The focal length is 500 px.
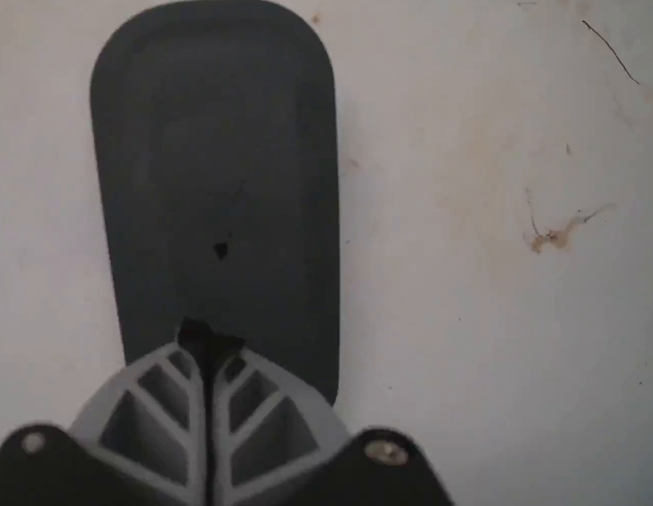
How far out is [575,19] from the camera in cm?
16.5

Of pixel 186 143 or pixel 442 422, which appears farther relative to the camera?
pixel 442 422

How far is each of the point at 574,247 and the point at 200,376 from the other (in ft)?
0.504

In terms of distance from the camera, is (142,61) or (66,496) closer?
(66,496)

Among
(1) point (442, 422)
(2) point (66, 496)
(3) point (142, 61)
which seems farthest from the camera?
(1) point (442, 422)

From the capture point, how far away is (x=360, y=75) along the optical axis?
143 millimetres

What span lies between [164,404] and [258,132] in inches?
2.48

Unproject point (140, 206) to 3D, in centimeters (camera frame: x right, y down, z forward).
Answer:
(-3.9, -1.0, 10.0)

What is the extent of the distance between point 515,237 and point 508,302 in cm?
2.5

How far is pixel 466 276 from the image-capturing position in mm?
181

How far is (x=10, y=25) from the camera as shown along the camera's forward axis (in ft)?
0.335

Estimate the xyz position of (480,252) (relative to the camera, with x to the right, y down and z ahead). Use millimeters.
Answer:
(53, 0, 180)

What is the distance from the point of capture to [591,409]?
236 mm

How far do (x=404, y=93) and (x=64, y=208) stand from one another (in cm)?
10.5

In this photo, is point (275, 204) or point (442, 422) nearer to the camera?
point (275, 204)

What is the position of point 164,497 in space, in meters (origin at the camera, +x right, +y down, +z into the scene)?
(-0.023, 0.038, 0.072)

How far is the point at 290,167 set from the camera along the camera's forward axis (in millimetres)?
108

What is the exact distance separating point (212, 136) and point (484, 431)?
0.561 feet

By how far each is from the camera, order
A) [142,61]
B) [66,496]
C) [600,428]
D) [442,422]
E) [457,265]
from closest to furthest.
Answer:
[66,496], [142,61], [457,265], [442,422], [600,428]

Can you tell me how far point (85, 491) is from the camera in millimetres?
66

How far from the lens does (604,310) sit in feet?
0.708

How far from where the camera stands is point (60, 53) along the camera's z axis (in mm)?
109

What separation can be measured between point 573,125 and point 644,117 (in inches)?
1.53
